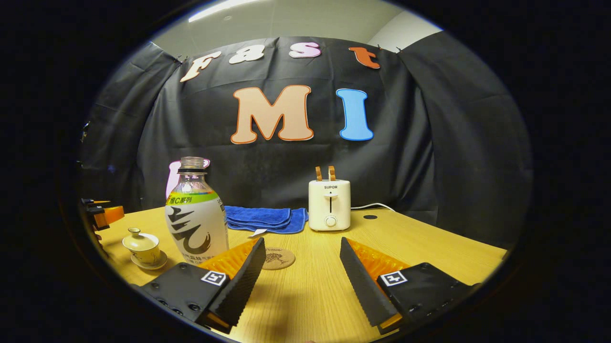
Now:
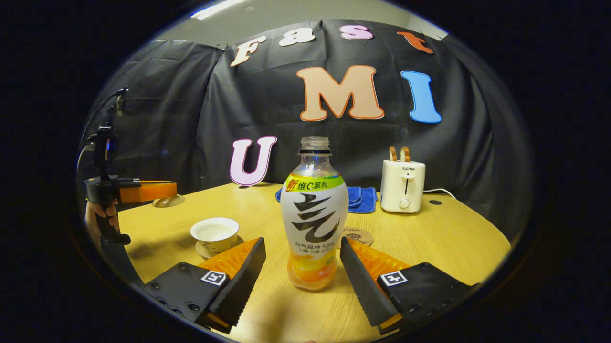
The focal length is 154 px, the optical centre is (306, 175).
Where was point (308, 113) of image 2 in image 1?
[238, 135]
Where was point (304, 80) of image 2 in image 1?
[239, 101]
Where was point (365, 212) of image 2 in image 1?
[292, 232]
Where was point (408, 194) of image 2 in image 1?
[334, 212]
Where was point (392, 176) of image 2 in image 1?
[315, 195]
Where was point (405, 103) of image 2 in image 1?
[336, 122]
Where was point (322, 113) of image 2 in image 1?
[252, 136]
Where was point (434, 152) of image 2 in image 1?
[366, 168]
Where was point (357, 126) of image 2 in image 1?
[286, 147]
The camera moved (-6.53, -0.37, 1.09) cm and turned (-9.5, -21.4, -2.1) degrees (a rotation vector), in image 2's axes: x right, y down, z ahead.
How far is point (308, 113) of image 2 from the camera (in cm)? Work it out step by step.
Match in image 1: (238, 135)
Lens distortion: too large to triangulate
Depth ~ 64.6 cm
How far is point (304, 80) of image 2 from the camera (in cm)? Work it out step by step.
Match in image 1: (239, 101)
Lens distortion: too large to triangulate
Depth ~ 59.3 cm
